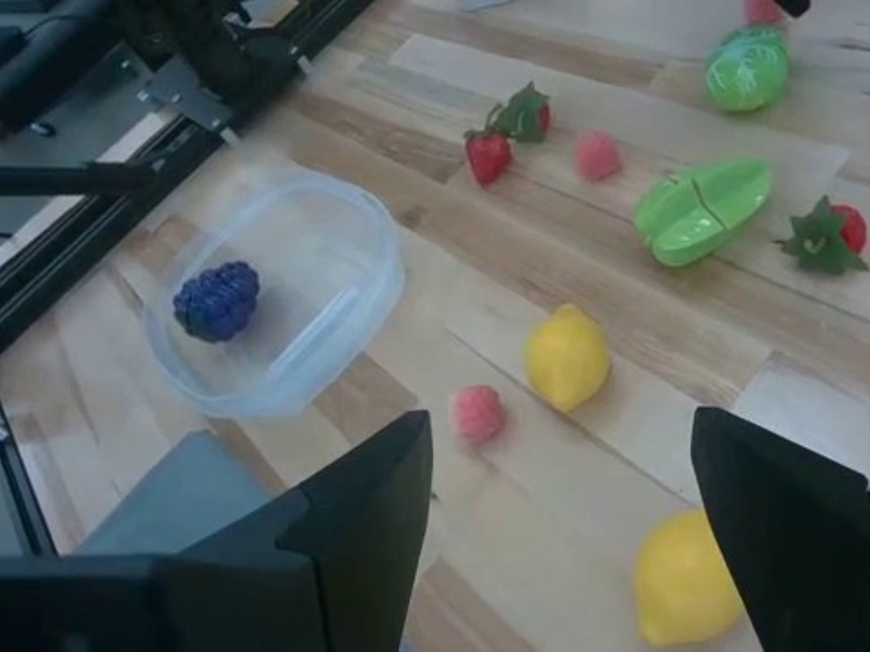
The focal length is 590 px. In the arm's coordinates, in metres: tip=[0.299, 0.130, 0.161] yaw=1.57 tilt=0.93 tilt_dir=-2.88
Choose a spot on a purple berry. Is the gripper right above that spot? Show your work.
Purple berry: pixel (218, 301)
Spot straight below the gripper: (660, 558)
Gap right in the image ≈ -0.273 m
Gap up in the image ≈ 0.179 m
Image right, in the arm's axes = (cos(yaw), sin(yaw)) = (cos(1.57), sin(1.57)) = (0.001, 1.000)
Image up, in the arm's axes = (-sin(yaw), cos(yaw)) = (-1.000, 0.001)
Move = gap right × image right + gap up × image up = -0.273 × (0.001, 1.000) + 0.179 × (-1.000, 0.001) = (-0.179, -0.273) m
Target = tip + move = (0.299, 0.130) + (-0.179, -0.273) = (0.120, -0.143) m
Length of the move = √((-0.179)² + (-0.273)²) = 0.326 m
Lined up (within 0.02 m)? 0.326 ≥ 0.02, so no
